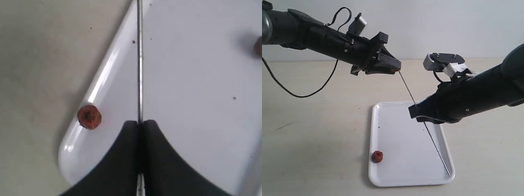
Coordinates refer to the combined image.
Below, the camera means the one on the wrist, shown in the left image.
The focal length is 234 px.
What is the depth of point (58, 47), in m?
0.311
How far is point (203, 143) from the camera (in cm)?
22.1
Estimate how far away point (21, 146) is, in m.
0.292
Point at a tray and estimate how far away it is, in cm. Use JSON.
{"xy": [200, 110], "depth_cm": 22.8}
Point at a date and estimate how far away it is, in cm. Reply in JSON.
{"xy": [90, 117], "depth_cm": 25.1}
